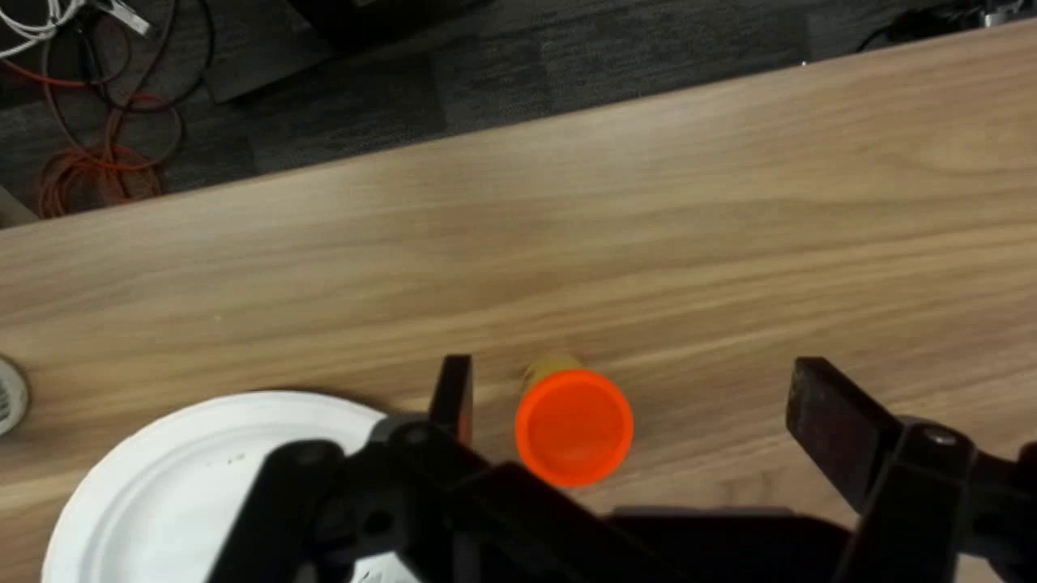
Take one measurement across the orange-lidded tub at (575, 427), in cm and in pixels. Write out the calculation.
True size ~ 5.1 cm
Edges: (517, 411), (632, 437)
Apparent size = sqrt((632 - 517)**2 + (437 - 411)**2) = 118 px
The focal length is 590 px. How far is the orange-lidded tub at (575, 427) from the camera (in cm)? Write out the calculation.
Depth = focal length * true size / apparent size = 590 * 5.1 / 118 = 25.5 cm
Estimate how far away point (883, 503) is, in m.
0.089
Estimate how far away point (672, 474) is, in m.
0.324
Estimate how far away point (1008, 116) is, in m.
0.302
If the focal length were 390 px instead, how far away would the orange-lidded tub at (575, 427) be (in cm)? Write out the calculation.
Depth = focal length * true size / apparent size = 390 * 5.1 / 118 = 16.9 cm
